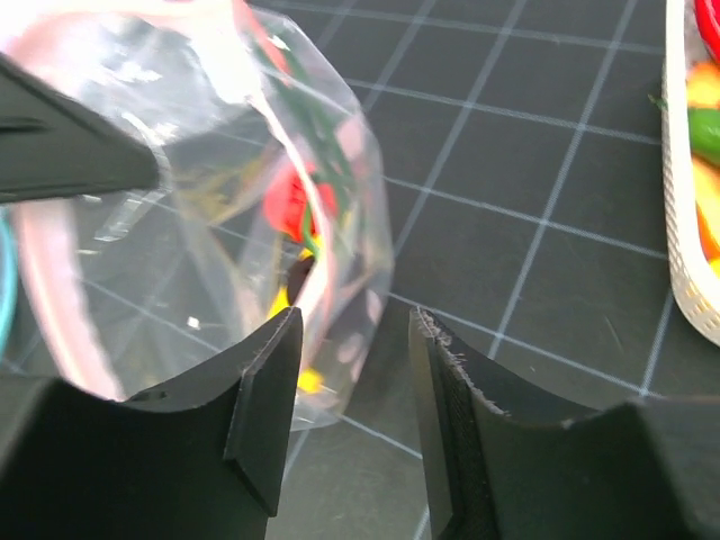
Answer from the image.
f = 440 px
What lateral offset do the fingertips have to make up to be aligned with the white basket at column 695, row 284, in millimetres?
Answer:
Should be 194 mm to the right.
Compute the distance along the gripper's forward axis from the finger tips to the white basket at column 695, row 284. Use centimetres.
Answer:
Roughly 7 cm.
